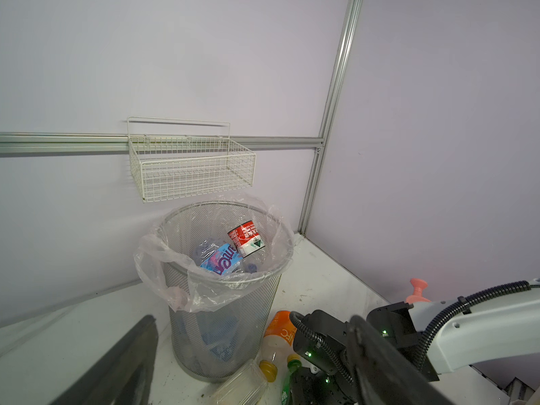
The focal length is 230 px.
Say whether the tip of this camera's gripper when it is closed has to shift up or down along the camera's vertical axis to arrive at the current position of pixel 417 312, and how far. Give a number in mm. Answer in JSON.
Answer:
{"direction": "down", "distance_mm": 86}

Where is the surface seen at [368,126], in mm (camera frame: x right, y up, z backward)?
(331, 245, -801)

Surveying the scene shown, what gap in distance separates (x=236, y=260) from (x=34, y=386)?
1.416 ft

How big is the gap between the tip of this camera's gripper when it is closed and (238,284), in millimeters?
254

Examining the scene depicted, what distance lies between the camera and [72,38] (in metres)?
0.39

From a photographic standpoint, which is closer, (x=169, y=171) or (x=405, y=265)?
(x=169, y=171)

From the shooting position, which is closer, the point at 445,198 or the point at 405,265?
the point at 445,198

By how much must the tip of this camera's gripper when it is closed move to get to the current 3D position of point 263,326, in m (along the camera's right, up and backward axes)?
(-0.009, -0.195, -0.391)

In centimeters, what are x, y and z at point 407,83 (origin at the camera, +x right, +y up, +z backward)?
(40.1, 32.7, -69.6)

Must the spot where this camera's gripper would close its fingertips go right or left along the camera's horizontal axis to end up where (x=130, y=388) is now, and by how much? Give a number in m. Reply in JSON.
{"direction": "left", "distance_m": 0.041}

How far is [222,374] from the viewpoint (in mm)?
462

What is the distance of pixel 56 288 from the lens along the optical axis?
1.783ft

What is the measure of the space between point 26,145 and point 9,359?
0.40 meters

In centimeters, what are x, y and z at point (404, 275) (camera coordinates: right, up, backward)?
(43.9, -22.5, -78.8)

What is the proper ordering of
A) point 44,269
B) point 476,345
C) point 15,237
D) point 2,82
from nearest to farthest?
point 476,345, point 2,82, point 15,237, point 44,269

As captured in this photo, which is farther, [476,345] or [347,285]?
[347,285]

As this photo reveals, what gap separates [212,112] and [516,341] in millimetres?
659

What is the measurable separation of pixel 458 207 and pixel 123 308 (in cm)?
92.4

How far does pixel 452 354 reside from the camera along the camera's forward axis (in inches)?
11.17

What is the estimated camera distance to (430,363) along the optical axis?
0.29 metres

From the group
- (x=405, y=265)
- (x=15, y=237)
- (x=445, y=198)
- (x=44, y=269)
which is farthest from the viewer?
(x=405, y=265)

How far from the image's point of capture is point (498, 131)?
0.57 meters

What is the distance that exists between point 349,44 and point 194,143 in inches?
24.61

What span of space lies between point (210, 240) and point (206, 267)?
6.0cm

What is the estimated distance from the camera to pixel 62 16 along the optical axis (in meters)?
0.37

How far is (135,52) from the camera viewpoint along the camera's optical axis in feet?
1.50

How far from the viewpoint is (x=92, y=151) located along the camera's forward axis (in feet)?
1.57
